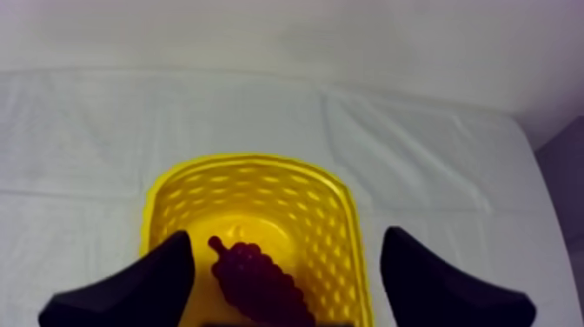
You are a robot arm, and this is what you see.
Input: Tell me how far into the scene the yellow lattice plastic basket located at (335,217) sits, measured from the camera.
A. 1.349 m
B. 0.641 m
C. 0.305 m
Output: C
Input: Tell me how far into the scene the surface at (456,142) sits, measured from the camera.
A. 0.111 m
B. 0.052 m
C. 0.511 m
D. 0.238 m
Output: C
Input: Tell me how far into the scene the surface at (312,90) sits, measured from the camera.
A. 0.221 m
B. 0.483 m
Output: B
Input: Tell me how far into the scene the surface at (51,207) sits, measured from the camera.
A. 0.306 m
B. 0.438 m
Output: A
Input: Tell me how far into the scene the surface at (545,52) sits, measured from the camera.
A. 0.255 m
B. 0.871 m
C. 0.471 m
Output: C
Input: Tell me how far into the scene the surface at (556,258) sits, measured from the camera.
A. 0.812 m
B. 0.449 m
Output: B
